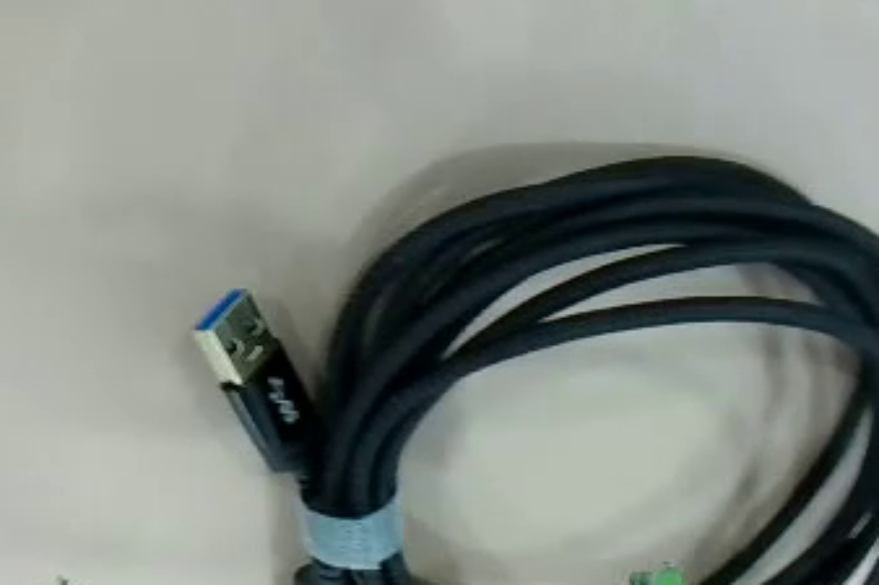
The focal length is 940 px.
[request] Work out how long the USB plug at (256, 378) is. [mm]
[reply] 31
